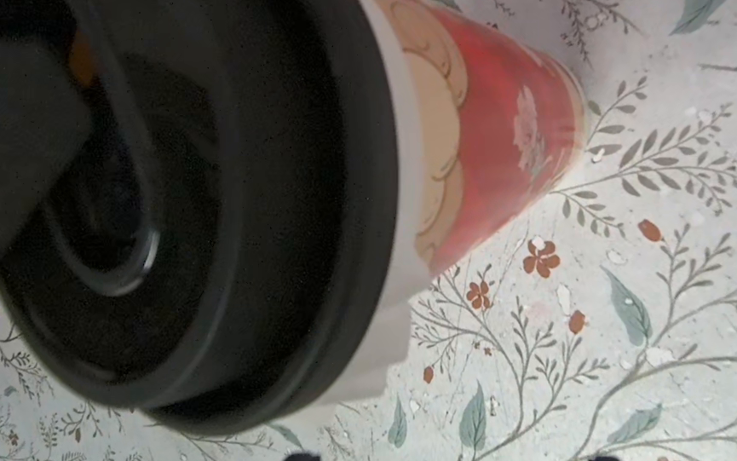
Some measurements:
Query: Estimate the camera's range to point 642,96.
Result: around 21.0 centimetres
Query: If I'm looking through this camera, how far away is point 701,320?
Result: around 21.2 centimetres
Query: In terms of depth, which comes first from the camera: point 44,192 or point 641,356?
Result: point 44,192
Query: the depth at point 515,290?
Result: around 25.8 centimetres
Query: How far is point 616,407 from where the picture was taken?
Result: around 23.8 centimetres
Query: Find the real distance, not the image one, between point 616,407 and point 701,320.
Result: around 5.2 centimetres
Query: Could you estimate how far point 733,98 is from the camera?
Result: around 19.1 centimetres
